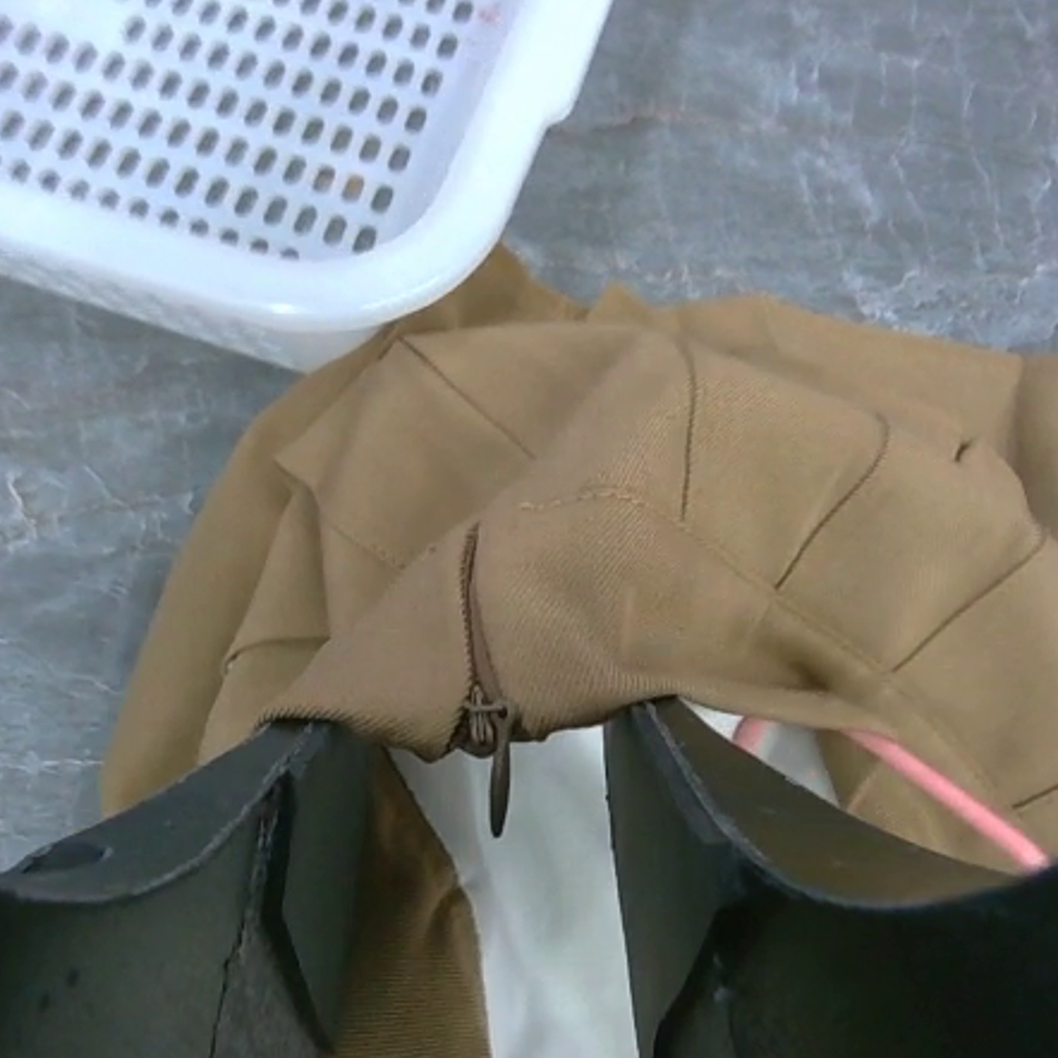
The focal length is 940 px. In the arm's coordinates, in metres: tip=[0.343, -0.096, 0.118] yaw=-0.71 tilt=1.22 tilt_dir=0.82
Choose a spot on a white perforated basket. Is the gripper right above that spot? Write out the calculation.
White perforated basket: at (262, 171)
Spot straight below the gripper: (486, 680)
Error right in the image ≈ -0.063 m
Error up in the image ≈ 0.181 m
Image right, in the arm's axes = (cos(yaw), sin(yaw)) = (cos(-0.71), sin(-0.71)) = (0.758, -0.652)
Image up, in the arm's axes = (-sin(yaw), cos(yaw)) = (0.652, 0.758)
Move = error right × image right + error up × image up = -0.063 × (0.758, -0.652) + 0.181 × (0.652, 0.758) = (0.070, 0.178) m
Goal = tip + move = (0.343, -0.096) + (0.070, 0.178) = (0.413, 0.082) m
Length of the move = √(0.070² + 0.178²) = 0.191 m
Lined up (within 0.02 m)? 0.191 ≥ 0.02, so no
